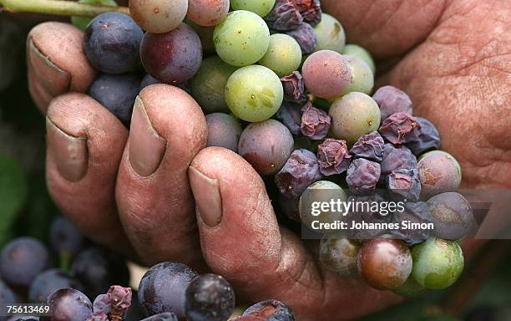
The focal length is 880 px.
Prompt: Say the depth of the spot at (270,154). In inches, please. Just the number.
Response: 7.6

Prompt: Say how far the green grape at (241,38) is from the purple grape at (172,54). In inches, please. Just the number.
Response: 0.6

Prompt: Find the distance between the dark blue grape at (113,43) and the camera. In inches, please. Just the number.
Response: 7.7

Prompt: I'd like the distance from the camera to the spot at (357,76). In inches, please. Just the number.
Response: 8.1

